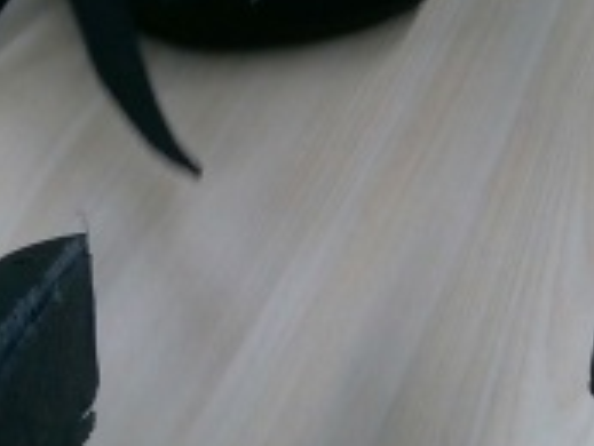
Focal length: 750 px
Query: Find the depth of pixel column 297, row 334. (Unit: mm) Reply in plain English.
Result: From the viewpoint of this photo, pixel column 297, row 334 is 198mm away.
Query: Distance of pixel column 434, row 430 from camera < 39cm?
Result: Yes
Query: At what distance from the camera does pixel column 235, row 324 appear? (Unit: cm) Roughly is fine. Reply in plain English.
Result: Pixel column 235, row 324 lies at roughly 20cm from the camera.
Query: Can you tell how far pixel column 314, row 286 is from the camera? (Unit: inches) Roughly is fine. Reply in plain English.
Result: Seen from the camera, pixel column 314, row 286 lies at a depth of 8in.
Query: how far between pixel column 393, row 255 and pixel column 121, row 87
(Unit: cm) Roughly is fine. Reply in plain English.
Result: In the real scene, pixel column 393, row 255 and pixel column 121, row 87 are separated by 9cm, point to point.
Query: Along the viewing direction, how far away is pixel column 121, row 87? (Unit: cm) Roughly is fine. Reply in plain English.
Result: In this image, the depth of pixel column 121, row 87 is roughly 20cm.
